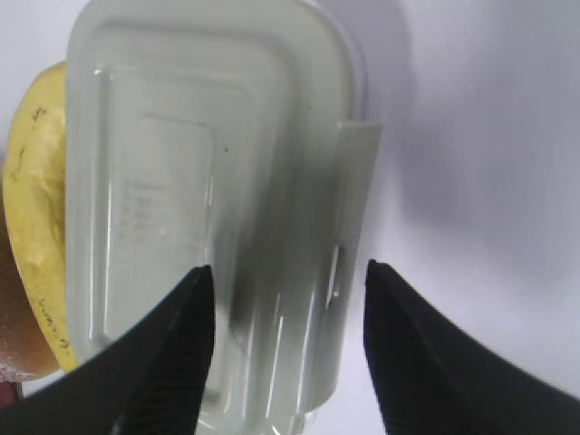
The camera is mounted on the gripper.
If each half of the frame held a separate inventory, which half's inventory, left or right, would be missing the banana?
Right
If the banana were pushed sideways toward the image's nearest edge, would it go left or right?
Left
